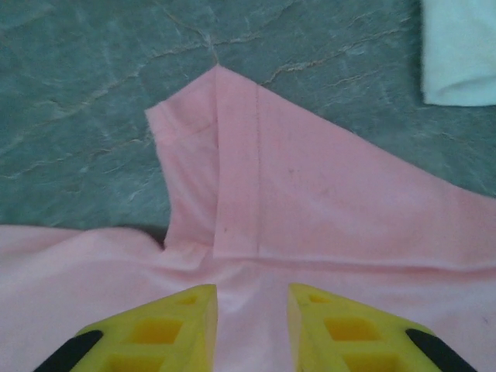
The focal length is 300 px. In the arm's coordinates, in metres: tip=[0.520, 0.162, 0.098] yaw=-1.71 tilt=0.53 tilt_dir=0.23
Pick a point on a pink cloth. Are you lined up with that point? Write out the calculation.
Pink cloth: at (283, 199)
Where the gripper would land: (280, 252)
Offset right in the image ≈ 0.002 m
Offset up in the image ≈ 0.030 m
Image right, in the arm's axes = (cos(yaw), sin(yaw)) = (cos(-1.71), sin(-1.71)) = (-0.139, -0.990)
Image up, in the arm's axes = (-sin(yaw), cos(yaw)) = (0.990, -0.139)
Move = offset right × image right + offset up × image up = 0.002 × (-0.139, -0.990) + 0.030 × (0.990, -0.139) = (0.029, -0.006) m
Target = tip + move = (0.520, 0.162) + (0.029, -0.006) = (0.549, 0.156) m
Length of the move = √(0.029² + (-0.006)²) = 0.030 m
Lined up (within 0.02 m)? 0.030 ≥ 0.02, so no
